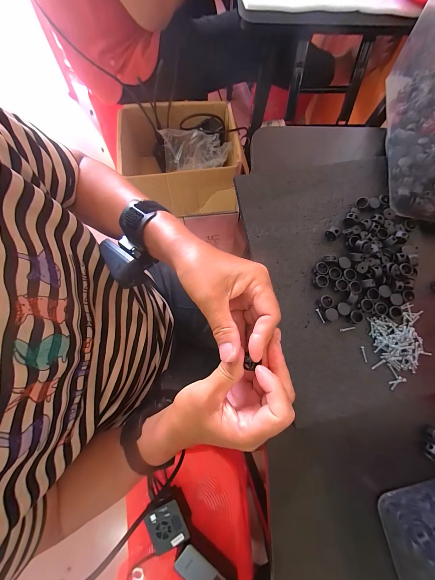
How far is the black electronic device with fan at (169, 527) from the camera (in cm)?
46.7
